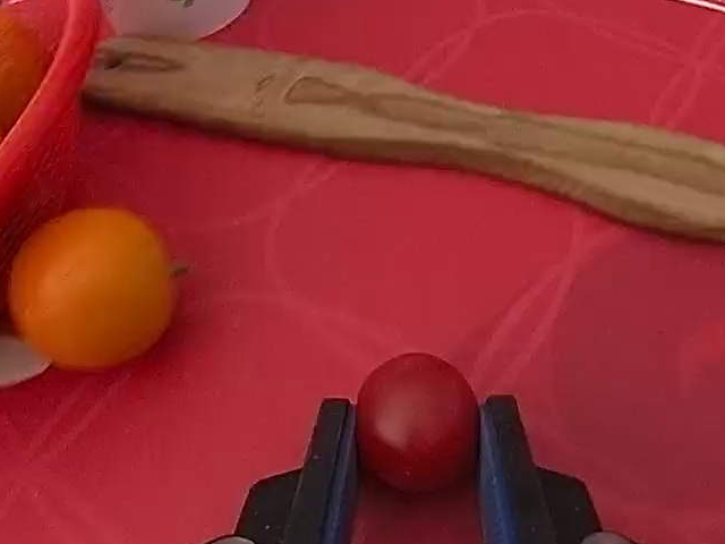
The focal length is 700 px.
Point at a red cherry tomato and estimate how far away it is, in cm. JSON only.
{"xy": [415, 406], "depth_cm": 11.0}
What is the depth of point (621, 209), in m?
0.15
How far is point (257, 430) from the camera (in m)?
0.13
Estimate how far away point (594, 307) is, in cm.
14.5
